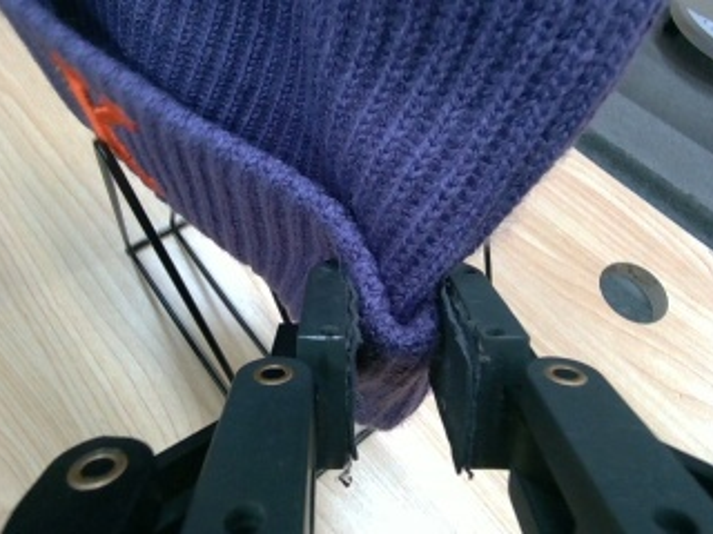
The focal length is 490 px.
greater camera distance (the surface at (259, 368), the surface at (707, 61)):
The surface at (707, 61).
3D distance between the surface at (633, 132) and the beanie seen at (370, 123):
147 centimetres.
depth to the folded brim seen at (395, 334):
8 centimetres.
